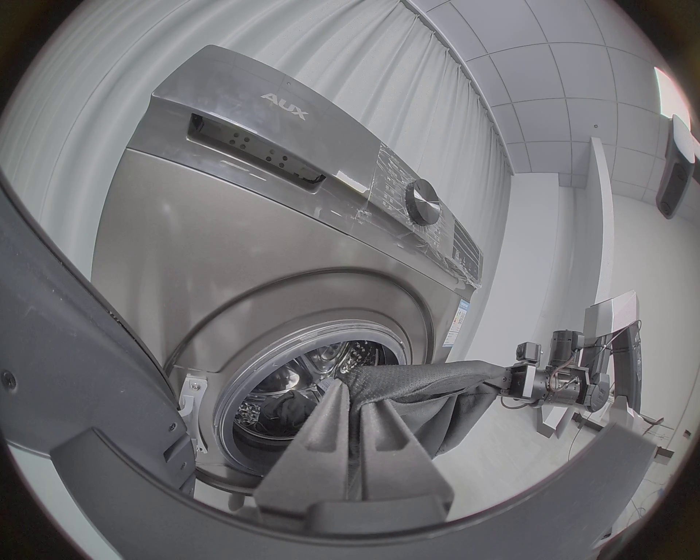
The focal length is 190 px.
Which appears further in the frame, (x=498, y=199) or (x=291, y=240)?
(x=498, y=199)

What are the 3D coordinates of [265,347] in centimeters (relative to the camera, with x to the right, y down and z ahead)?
(-8.6, 6.9, 17.6)

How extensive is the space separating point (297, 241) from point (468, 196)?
5.526 feet

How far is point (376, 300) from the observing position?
9.65 inches

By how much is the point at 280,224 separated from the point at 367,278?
11.9 centimetres

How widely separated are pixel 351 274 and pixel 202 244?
148mm

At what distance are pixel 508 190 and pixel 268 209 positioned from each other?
324.7 cm

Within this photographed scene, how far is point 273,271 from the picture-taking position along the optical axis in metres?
0.158

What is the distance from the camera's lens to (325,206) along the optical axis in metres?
0.166

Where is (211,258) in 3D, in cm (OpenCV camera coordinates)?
(-10.9, -1.6, 12.8)

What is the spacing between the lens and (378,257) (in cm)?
21.3

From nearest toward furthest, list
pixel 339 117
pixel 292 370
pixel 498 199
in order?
pixel 339 117, pixel 292 370, pixel 498 199

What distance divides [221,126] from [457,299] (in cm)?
43.3

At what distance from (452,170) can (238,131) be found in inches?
58.34

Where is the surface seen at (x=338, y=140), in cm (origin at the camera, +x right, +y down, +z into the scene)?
(-1.1, -13.1, 15.3)

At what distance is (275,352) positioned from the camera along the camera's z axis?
0.179 meters

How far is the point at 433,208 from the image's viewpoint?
22.7 centimetres

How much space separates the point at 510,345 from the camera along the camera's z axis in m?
1.767

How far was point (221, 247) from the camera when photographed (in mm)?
131

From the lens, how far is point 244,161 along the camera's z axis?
0.122 meters

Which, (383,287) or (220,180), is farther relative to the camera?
(383,287)

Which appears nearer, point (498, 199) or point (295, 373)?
point (295, 373)

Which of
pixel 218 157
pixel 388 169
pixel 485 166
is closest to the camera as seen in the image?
pixel 218 157
